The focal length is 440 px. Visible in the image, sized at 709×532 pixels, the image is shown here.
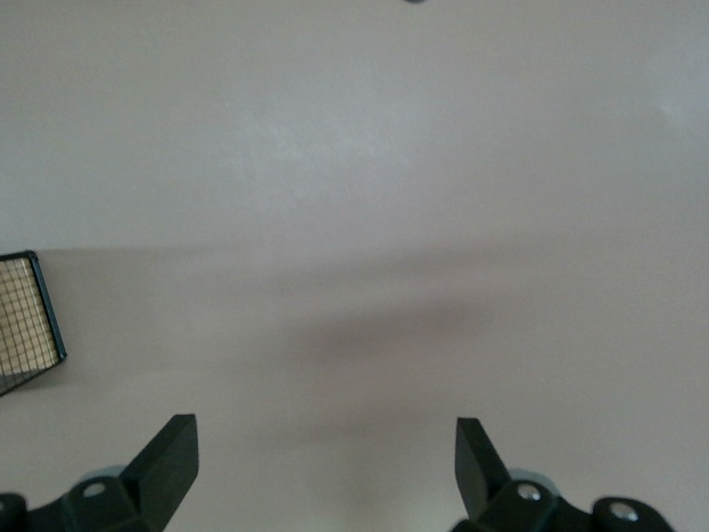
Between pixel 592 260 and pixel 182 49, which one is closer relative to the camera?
pixel 182 49

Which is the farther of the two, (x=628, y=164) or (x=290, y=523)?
(x=290, y=523)

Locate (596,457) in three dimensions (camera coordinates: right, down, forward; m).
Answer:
(0.362, 0.285, 0.645)

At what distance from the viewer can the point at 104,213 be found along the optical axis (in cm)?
58.4

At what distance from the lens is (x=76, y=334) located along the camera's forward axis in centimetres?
61.0

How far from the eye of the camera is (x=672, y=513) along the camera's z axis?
2.166 ft

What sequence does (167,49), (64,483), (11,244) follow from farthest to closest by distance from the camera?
(64,483)
(11,244)
(167,49)

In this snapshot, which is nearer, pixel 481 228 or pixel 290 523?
pixel 481 228

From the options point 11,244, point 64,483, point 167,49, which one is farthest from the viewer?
point 64,483

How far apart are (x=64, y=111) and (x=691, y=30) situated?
2.643 ft

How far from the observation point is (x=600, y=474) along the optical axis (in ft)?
2.13

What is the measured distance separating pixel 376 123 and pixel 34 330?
0.53 m

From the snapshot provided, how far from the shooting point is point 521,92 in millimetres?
563

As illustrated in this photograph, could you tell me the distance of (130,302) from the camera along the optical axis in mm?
603

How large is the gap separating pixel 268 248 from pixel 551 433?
0.49m

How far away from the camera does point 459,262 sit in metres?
0.60

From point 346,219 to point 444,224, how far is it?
0.13 m

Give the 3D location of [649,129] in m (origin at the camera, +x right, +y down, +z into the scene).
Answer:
(0.389, -0.180, 0.571)

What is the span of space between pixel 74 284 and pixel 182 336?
16.1 centimetres

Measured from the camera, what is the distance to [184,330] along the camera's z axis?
610mm

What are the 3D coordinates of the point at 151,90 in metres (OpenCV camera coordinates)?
(-0.257, -0.223, 0.560)

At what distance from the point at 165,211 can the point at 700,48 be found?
723mm

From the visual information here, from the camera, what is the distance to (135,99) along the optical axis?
561mm
